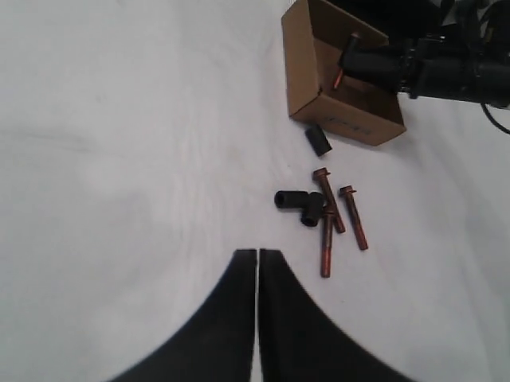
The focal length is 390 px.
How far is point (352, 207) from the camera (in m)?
0.448
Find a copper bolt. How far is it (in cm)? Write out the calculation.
Position in the image: (346, 192)
Edge pixels: (345, 187), (367, 247)
Size in pixels = sqrt((367 - 345)^2 + (247 - 187)^2) = 64 px
Real size: about 7.1 cm
Depth = focal length * real size / size in pixels = 390 * 7.1 / 64 = 43.3 cm
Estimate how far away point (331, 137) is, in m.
0.484
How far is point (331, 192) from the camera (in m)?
0.433
